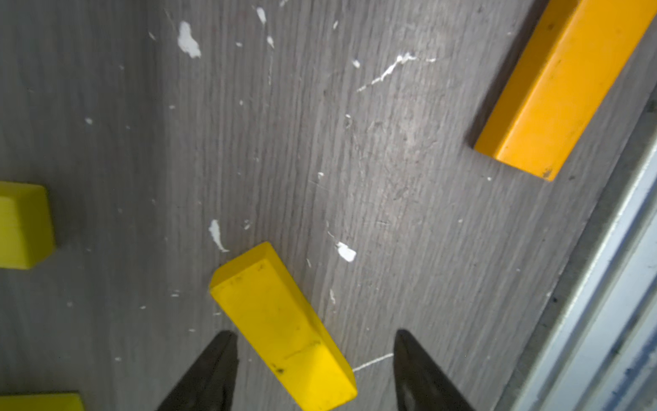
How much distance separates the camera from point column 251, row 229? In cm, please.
It's 12.5 cm away.
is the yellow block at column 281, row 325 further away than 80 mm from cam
yep
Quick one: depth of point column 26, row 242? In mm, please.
Roughly 101 mm.
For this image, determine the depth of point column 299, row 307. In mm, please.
It's 128 mm away.
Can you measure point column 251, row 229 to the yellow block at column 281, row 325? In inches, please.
1.7 in
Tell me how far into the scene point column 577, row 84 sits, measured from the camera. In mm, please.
It's about 108 mm away.
